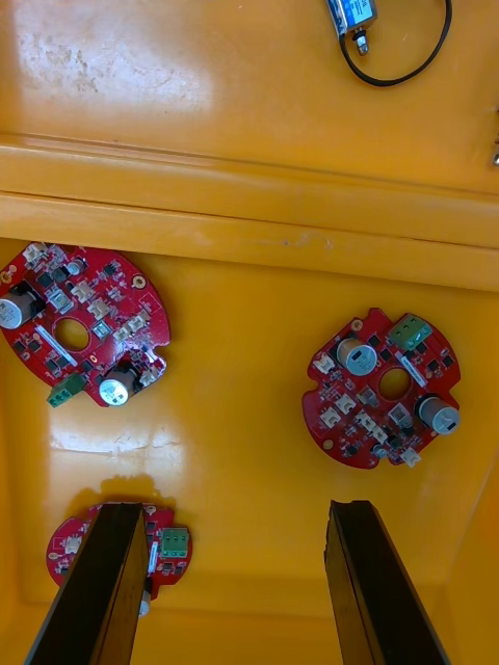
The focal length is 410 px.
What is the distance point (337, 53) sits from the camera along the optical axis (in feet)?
0.582

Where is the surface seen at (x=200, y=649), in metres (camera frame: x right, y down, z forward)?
(-0.027, 0.225, 0.277)

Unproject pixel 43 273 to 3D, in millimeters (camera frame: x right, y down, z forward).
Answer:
(-96, -24, 198)

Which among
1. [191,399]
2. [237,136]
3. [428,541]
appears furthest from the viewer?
[428,541]

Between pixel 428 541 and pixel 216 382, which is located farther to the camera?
pixel 428 541

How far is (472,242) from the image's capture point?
5.60 inches

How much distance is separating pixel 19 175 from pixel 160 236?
49 millimetres

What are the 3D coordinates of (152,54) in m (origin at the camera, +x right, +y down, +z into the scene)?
(-0.038, -0.117, 0.177)

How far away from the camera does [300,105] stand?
0.184 meters

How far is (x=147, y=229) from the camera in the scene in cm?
13.9

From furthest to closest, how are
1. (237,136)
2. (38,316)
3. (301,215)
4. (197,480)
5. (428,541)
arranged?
(428,541), (197,480), (38,316), (237,136), (301,215)

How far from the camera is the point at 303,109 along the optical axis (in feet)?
0.607

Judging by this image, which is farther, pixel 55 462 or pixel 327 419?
pixel 55 462

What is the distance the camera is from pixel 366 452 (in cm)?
23.1

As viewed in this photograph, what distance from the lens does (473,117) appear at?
0.614 ft

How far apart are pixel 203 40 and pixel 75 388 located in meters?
0.178

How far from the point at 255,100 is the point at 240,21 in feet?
0.102

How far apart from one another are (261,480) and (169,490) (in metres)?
0.058

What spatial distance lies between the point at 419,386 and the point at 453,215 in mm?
118

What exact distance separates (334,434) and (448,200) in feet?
0.452

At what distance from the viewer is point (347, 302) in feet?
0.708

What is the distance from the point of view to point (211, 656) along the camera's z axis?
27.4 cm
